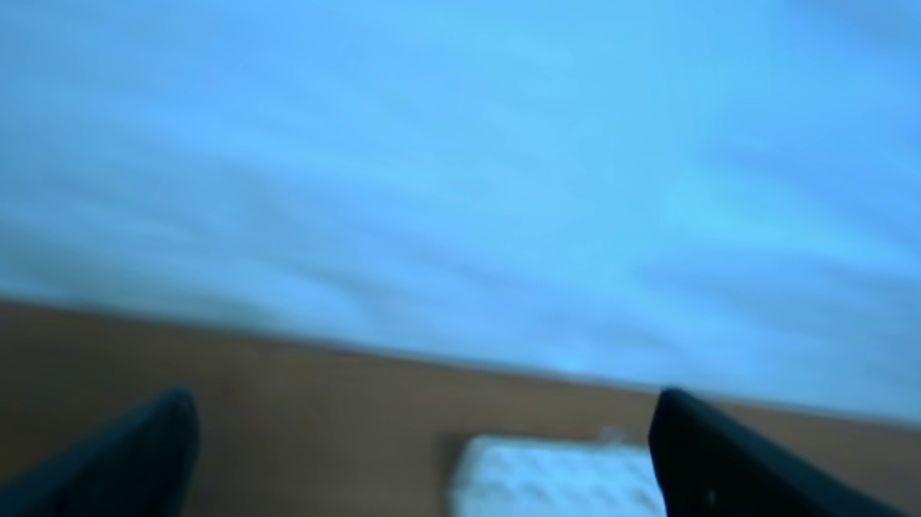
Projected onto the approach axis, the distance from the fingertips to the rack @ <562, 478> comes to 21.2 centimetres.
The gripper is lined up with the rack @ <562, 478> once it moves 10.3 centimetres to the right and 28.5 centimetres down.
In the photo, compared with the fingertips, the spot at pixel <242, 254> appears higher.
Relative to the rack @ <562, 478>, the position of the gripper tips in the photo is higher.
